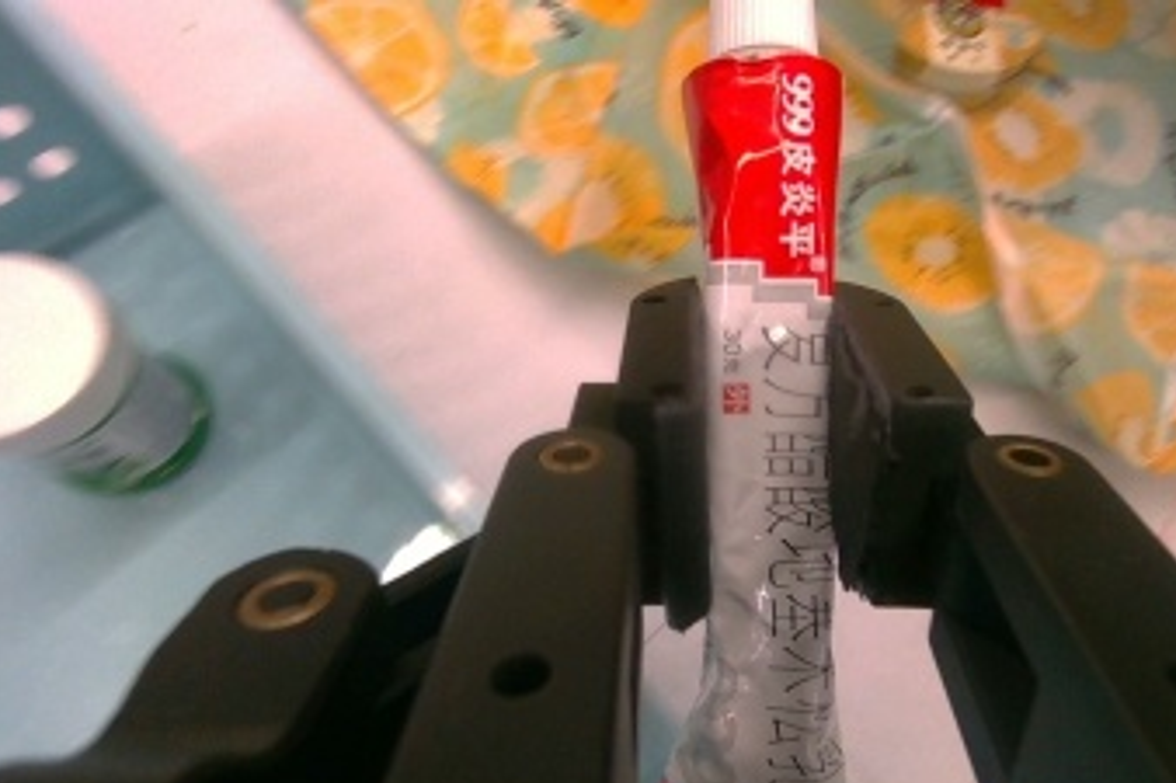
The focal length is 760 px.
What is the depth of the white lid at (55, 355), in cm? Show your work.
Actual span ≈ 3.8 cm
Endpoints: (55, 262), (55, 447)
Apparent span = 447 - 262 = 185 px
Distance = focal length * actual span / apparent span = 760 * 3.8 / 185 = 15.6 cm
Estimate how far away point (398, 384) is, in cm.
21.5
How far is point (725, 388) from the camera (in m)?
0.099
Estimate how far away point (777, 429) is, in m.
0.099
